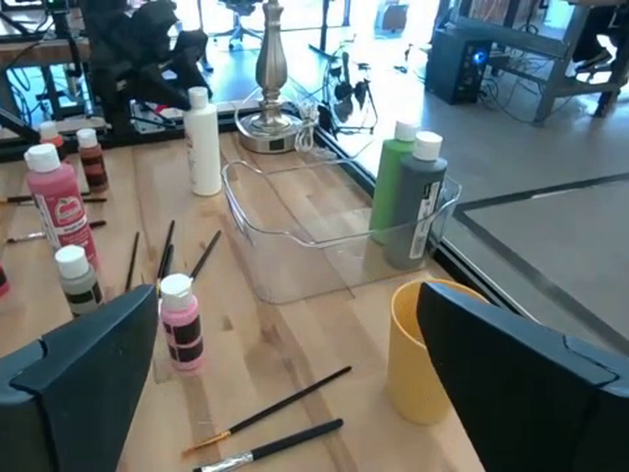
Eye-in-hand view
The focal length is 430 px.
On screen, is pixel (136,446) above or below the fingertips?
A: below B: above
A

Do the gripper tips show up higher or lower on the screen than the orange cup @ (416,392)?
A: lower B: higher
B

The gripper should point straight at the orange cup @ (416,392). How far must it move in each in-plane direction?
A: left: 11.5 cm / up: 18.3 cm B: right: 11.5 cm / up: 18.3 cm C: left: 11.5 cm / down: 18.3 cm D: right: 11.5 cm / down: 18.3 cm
D

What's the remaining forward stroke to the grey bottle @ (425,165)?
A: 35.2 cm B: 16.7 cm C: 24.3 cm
A

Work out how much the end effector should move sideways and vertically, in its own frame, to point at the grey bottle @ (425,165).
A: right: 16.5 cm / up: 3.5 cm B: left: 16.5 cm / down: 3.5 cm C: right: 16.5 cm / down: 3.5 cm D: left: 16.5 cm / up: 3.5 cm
C

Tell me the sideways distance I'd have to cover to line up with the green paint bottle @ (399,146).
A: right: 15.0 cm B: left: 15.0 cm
A

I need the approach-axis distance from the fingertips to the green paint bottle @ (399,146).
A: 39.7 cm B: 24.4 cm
A

